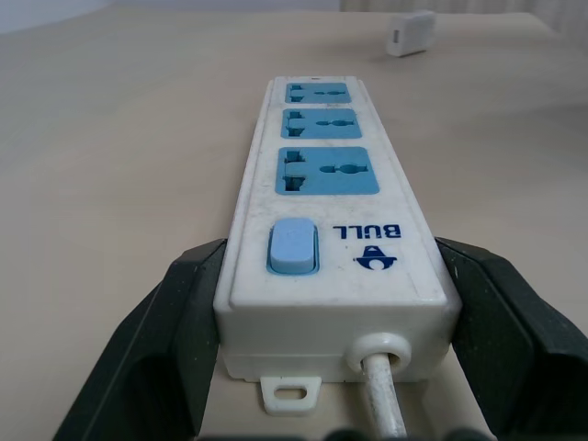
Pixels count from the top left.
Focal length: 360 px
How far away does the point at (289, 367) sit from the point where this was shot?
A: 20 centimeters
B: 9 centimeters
B: 9 centimeters

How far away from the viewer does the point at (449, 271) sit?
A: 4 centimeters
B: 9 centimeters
B: 9 centimeters

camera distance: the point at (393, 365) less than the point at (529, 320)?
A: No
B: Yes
A: No

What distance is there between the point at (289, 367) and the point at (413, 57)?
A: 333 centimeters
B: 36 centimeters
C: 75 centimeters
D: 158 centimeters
B: 36 centimeters

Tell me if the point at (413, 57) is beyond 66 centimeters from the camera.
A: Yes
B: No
B: No

